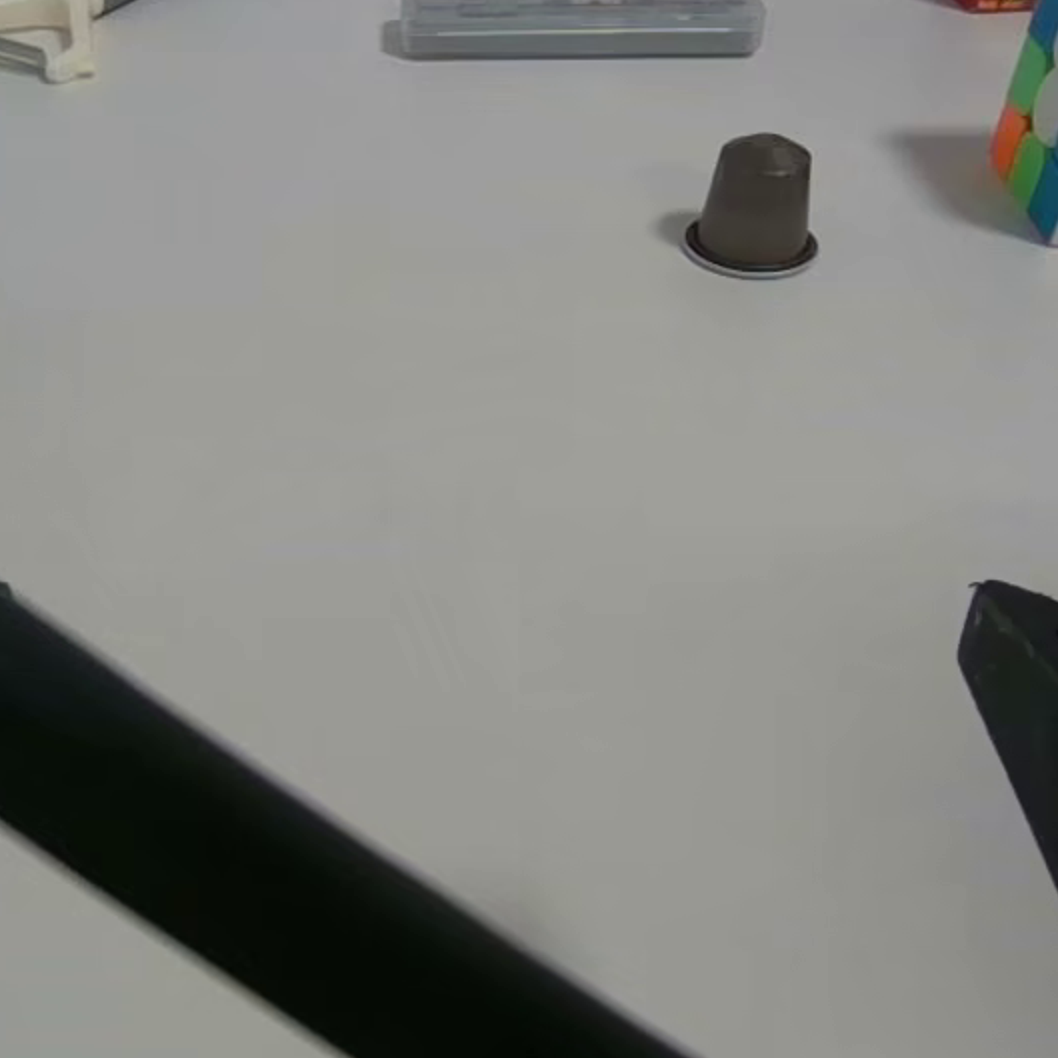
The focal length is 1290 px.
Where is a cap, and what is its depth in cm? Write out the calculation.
Pixel: (751, 209)
Opposite edges: (750, 135), (750, 279)
Span in the image = 279 - 135 = 144 px
Physical span ≈ 3.6 cm
Depth = focal length × physical span / span in the image = 1290 × 3.6 / 144 = 32.2 cm
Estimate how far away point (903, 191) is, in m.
0.377
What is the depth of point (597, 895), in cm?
20.6
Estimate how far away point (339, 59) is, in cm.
45.2
